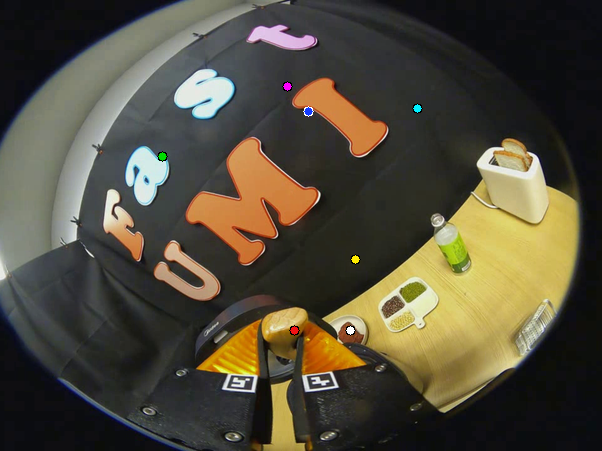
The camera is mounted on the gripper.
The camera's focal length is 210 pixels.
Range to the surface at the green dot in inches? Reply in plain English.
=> From the look of it, the surface at the green dot is 22.5 inches from the camera.
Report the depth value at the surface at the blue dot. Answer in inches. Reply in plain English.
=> From the look of it, the surface at the blue dot is 20.9 inches from the camera.
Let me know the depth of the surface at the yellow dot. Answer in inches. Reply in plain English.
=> Looking through the camera, the surface at the yellow dot is about 26.9 inches away.
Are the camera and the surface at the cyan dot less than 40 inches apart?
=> Yes
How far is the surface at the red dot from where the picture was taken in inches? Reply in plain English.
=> The camera sees the surface at the red dot at a depth of 4.4 inches.
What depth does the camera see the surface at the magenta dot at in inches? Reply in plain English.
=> The surface at the magenta dot has a depth from the camera of 19.6 inches.
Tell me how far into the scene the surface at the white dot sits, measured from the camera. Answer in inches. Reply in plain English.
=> The camera sees the surface at the white dot at a depth of 22.0 inches.
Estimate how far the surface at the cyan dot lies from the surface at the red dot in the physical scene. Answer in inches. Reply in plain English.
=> The direct distance between the surface at the red dot and the surface at the cyan dot works out to 31.3 inches.
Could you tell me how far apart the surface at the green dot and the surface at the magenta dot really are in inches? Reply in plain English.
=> The segment joining the surface at the green dot and the surface at the magenta dot has a length of 20.9 inches.
